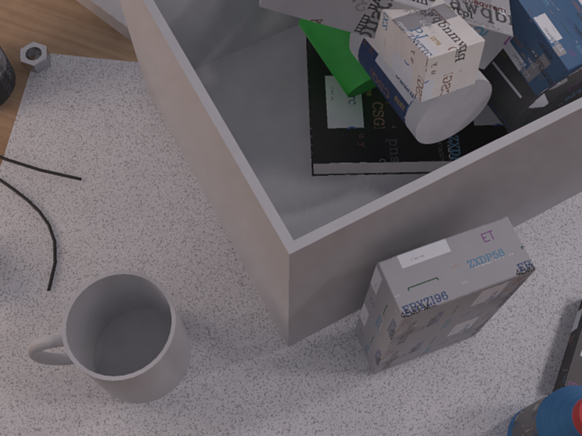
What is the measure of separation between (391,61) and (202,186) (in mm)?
227

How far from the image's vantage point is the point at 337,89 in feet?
2.27

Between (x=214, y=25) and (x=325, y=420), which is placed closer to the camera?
(x=325, y=420)

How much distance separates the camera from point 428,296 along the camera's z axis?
1.512ft

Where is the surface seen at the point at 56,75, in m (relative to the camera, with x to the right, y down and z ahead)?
(-0.236, -0.143, 0.730)

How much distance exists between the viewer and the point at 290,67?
2.402 ft

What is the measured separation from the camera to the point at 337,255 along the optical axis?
466 millimetres

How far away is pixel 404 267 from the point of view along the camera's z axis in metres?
0.47

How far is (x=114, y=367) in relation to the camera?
0.61m

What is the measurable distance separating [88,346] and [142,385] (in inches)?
2.88

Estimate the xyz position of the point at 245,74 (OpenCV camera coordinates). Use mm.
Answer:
(-46, -144, 728)

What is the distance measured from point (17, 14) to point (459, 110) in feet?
1.57

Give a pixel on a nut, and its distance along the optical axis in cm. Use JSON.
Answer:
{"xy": [32, 52], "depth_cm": 73.4}

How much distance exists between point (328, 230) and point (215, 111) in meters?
0.11

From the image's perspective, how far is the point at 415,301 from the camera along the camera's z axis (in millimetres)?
459

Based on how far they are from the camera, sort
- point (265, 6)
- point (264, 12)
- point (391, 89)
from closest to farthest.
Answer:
point (265, 6)
point (391, 89)
point (264, 12)

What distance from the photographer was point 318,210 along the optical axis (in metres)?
0.67

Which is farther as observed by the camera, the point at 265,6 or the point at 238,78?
the point at 238,78
